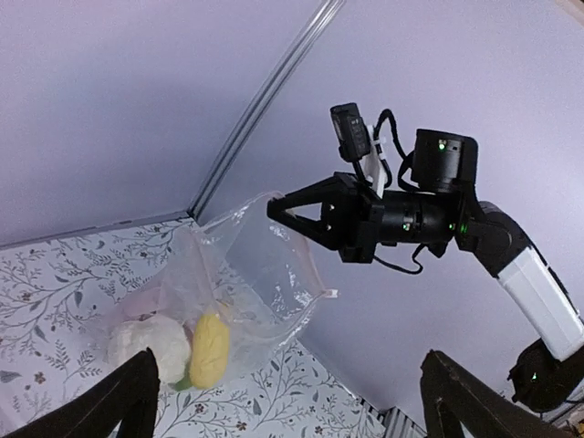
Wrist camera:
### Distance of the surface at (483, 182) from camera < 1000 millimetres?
Yes

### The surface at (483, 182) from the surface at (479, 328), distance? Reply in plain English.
In the real scene, the surface at (483, 182) and the surface at (479, 328) are separated by 305 millimetres, point to point.

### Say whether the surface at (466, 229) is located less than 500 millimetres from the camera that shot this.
Yes

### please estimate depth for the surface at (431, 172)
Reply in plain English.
From where the picture was taken, the surface at (431, 172) is about 292 millimetres away.

